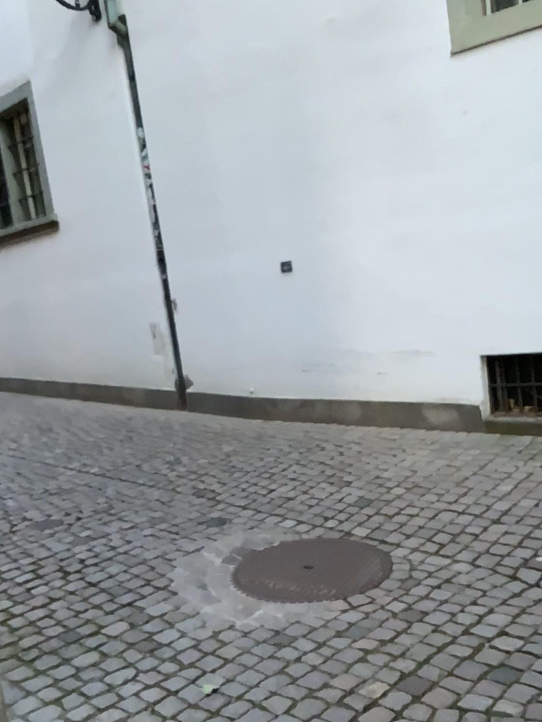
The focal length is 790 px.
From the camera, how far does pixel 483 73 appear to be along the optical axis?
15.4ft

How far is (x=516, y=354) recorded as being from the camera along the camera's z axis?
484 cm

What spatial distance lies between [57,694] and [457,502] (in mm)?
2242

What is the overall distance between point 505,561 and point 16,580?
219cm

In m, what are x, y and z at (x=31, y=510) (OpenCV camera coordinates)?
(-1.43, 0.89, 4.74)

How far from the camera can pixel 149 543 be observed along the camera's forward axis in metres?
4.01

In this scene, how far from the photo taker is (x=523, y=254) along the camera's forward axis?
472 cm

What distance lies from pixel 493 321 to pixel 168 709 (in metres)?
3.29

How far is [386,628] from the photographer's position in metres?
2.88

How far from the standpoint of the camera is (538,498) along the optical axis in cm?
391

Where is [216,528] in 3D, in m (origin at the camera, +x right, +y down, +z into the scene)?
(-0.29, 0.88, 4.15)

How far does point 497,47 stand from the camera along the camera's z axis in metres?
4.61

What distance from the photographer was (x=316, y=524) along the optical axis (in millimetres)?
4073

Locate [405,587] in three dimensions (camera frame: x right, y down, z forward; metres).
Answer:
(0.55, 0.93, 3.22)

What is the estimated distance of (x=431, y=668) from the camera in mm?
2552

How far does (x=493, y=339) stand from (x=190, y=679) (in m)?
3.10
